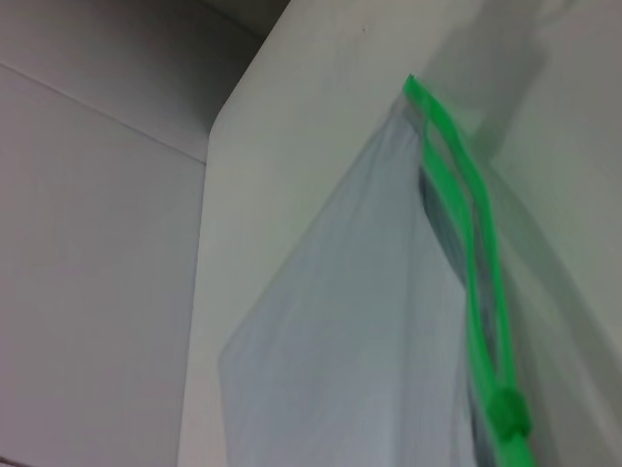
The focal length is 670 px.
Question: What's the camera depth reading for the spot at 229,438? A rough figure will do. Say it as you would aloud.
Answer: forty-four centimetres

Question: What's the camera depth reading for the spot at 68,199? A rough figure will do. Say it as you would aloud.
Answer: sixty-three centimetres

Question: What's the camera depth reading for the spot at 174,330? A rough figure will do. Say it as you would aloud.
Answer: sixty centimetres

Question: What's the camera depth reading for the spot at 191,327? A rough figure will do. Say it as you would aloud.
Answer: sixty-one centimetres

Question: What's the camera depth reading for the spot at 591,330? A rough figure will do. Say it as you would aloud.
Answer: twenty-one centimetres

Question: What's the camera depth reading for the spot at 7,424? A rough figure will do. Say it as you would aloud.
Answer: forty-six centimetres

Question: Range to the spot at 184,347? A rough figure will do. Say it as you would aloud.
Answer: sixty centimetres

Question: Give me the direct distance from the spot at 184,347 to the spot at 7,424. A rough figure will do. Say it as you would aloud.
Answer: seventeen centimetres

